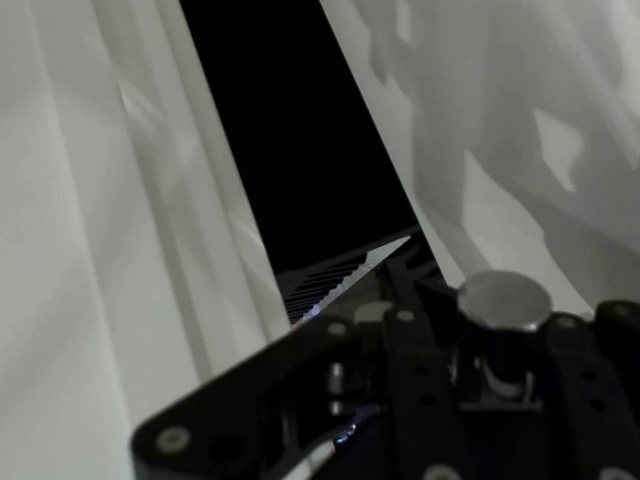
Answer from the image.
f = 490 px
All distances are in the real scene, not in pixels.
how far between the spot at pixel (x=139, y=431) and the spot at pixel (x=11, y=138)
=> 0.185m
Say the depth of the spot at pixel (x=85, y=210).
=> 0.208m
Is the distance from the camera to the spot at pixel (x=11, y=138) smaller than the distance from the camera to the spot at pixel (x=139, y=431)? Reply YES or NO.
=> NO
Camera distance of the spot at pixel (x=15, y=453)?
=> 0.178m
